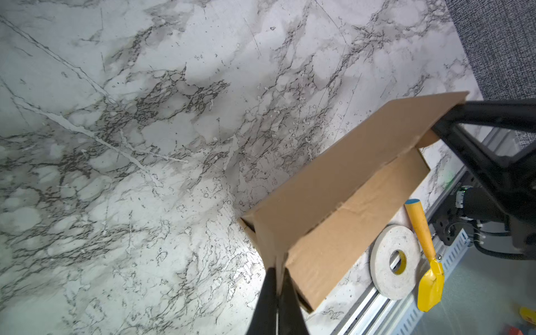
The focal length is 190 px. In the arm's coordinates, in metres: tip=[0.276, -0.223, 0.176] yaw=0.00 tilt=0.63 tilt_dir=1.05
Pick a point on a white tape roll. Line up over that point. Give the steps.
White tape roll: pixel (397, 239)
Going straight down, the gripper lands at: (230, 221)
Gap right in the image ≈ 0.293 m
Gap up in the image ≈ -0.043 m
Image right, in the arm's axes = (cos(yaw), sin(yaw)) = (cos(0.00), sin(0.00)) = (1.000, 0.000)
Image up, in the arm's axes = (-sin(yaw), cos(yaw)) = (0.000, 1.000)
Move = gap right × image right + gap up × image up = 0.293 × (1.000, 0.000) + (-0.043) × (0.000, 1.000) = (0.293, -0.043) m
New position = tip + move = (0.276, -0.223) + (0.293, -0.043) = (0.569, -0.266) m
Length of the move = √(0.293² + (-0.043)²) = 0.296 m
Already lined up (within 0.02 m)? 0.296 ≥ 0.02, so no
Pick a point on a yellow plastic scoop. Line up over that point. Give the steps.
Yellow plastic scoop: pixel (432, 282)
Going straight down, the gripper lands at: (230, 221)
Gap right in the image ≈ 0.358 m
Gap up in the image ≈ -0.117 m
Image right, in the arm's axes = (cos(yaw), sin(yaw)) = (cos(0.00), sin(0.00)) = (1.000, 0.000)
Image up, in the arm's axes = (-sin(yaw), cos(yaw)) = (0.000, 1.000)
Move = gap right × image right + gap up × image up = 0.358 × (1.000, 0.000) + (-0.117) × (0.000, 1.000) = (0.358, -0.117) m
New position = tip + move = (0.276, -0.223) + (0.358, -0.117) = (0.634, -0.340) m
Length of the move = √(0.358² + (-0.117)²) = 0.377 m
Already lined up (within 0.02 m)? 0.377 ≥ 0.02, so no
